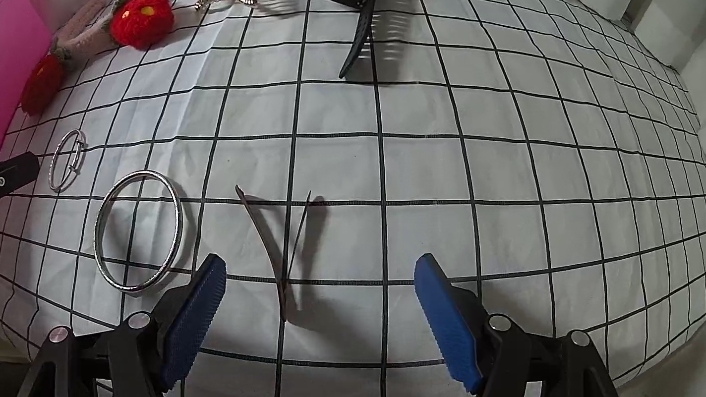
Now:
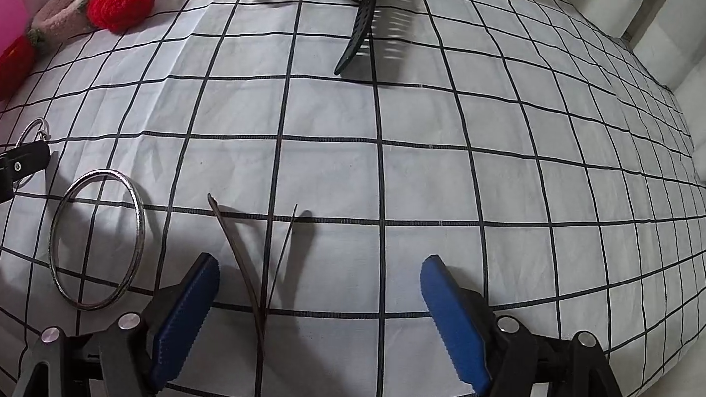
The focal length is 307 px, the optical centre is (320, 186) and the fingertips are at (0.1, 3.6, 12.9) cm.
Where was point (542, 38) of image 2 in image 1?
[537, 27]
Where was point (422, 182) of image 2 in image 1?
[418, 167]
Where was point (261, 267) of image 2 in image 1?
[282, 244]
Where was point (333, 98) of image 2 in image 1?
[339, 99]
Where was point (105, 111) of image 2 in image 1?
[138, 120]
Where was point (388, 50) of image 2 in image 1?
[387, 52]
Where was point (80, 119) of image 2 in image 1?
[115, 128]
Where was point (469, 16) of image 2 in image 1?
[464, 12]
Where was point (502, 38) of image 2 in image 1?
[496, 31]
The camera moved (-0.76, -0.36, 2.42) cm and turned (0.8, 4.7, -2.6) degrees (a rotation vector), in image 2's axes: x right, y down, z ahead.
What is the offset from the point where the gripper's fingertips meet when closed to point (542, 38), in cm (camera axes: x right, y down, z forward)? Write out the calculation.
In image 1: (537, 27)
Lens distortion: large, but it mostly cancels out here
Without the rotation = (537, 27) rotated by (-0.8, -4.7, 2.6) degrees = (506, 49)
Disparity in x = 506 − 542 = -36 px
Pixels from centre = 506 − 320 = 186 px
Depth = (focal length × move right − pixels from centre × move ahead) / disparity = (307 × (-0.76) − 186 × 2.42) / (-36) = (-233.32 − 450.12) / (-36) = -683.44 / (-36) = 19.0 cm
Right of the camera ≈ 19.3 cm
Down from the camera ≈ -12.9 cm
From the fingertips = (right, down, depth) − fingertips = (19.3, -12.9, 19.0) − (0.1, 3.6, 12.9) = (19.2, -16.5, 6.1) cm
Between the fingers? no
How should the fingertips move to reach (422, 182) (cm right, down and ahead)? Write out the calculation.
In image 1: (418, 167)
Lens distortion: small
Without the rotation = (418, 167) rotated by (-0.8, -4.7, 2.6) degrees = (391, 175)
Disparity in x = 391 − 422 = -31 px
Pixels from centre = 391 − 320 = 71 px
Depth = (focal length × move right − pixels from centre × move ahead) / disparity = (307 × (-0.76) − 71 × 2.42) / (-31) = (-233.32 − 171.82) / (-31) = -405.14 / (-31) = 13.1 cm
Right of the camera ≈ 4.5 cm
Down from the camera ≈ -0.2 cm
From the fingertips = (right, down, depth) − fingertips = (4.5, -0.2, 13.1) − (0.1, 3.6, 12.9) = (4.4, -3.8, 0.2) cm
Between the fingers? no
